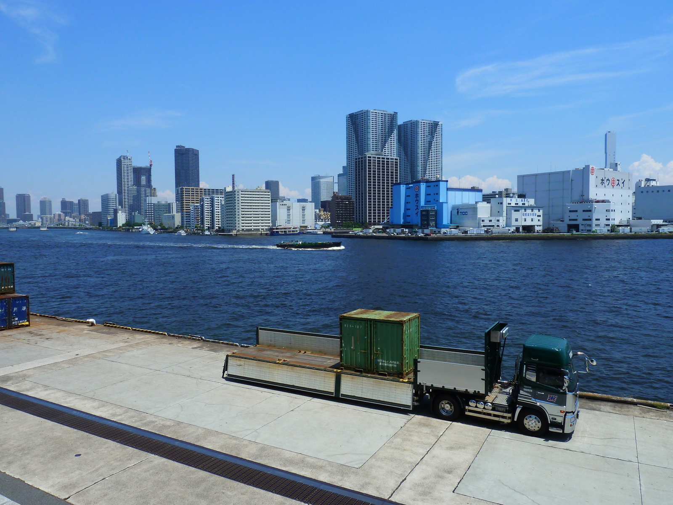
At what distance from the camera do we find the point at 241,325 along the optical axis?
119 ft

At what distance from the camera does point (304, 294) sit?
53125mm

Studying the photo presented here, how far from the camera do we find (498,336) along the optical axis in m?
13.1

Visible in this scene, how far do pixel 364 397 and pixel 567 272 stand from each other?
225 feet

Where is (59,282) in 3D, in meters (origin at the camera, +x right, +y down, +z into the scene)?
(-38.92, 4.17, 63.59)

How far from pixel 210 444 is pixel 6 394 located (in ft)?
28.6

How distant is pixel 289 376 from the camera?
1534 cm

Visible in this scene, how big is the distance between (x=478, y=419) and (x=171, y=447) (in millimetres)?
8347

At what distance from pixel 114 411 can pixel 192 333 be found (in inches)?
813

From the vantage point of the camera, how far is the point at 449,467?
33.9ft

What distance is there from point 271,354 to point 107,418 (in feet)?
19.4

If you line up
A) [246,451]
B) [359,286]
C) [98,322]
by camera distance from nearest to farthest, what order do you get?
[246,451] < [98,322] < [359,286]

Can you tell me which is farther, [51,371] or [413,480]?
[51,371]

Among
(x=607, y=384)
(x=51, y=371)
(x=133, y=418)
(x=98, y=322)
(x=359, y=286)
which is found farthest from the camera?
(x=359, y=286)

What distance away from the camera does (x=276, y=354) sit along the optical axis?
56.4 ft

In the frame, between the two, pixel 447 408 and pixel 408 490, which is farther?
pixel 447 408

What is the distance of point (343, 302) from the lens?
47656mm

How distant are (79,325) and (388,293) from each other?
3455 cm

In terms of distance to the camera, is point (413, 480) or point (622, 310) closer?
point (413, 480)

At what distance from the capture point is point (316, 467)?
34.0 ft

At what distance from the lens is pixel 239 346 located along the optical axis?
22156mm

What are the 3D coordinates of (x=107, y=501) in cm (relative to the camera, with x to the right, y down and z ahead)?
(-455, 496, 902)

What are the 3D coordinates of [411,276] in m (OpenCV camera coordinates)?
(11.66, 3.69, 70.25)
